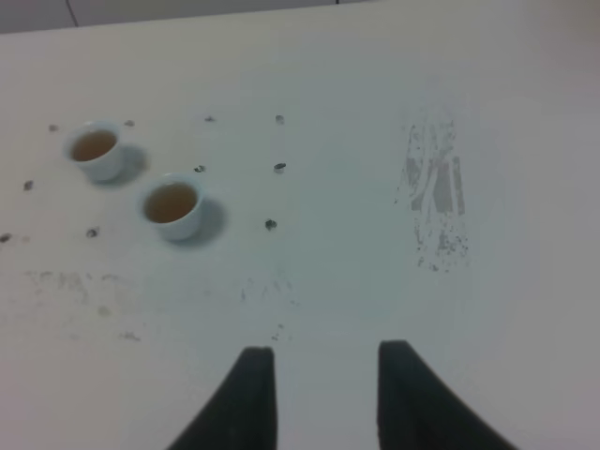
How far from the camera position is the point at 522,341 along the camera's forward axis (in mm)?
386

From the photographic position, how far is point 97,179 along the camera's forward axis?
0.532 m

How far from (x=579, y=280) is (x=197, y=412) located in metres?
0.285

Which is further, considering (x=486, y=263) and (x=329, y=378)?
(x=486, y=263)

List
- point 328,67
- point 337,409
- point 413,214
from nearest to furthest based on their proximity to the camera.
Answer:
point 337,409, point 413,214, point 328,67

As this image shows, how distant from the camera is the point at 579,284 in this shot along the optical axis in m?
0.407

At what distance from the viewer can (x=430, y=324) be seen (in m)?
0.402

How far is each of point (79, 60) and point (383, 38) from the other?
36.2cm

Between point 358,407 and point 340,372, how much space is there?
27mm

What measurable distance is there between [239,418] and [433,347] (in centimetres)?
32.5

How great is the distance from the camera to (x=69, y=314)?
44.8 centimetres

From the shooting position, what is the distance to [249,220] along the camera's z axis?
0.487 metres

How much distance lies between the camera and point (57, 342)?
17.07 inches

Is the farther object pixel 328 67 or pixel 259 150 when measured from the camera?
pixel 328 67

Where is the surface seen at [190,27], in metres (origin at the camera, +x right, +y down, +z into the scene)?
(-0.133, -0.247, 0.699)

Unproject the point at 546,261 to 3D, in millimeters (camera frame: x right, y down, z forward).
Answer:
(184, 24, 423)

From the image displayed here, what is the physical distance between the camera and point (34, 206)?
1.746ft

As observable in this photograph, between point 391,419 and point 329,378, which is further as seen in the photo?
point 329,378

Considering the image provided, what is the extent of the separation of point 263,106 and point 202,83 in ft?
0.285

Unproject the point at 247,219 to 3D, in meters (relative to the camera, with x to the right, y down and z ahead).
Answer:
(-0.044, -0.007, 0.488)

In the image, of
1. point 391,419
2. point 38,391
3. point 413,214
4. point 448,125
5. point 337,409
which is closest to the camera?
point 391,419

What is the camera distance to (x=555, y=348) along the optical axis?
38.0 centimetres

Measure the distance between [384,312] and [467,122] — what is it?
218 mm
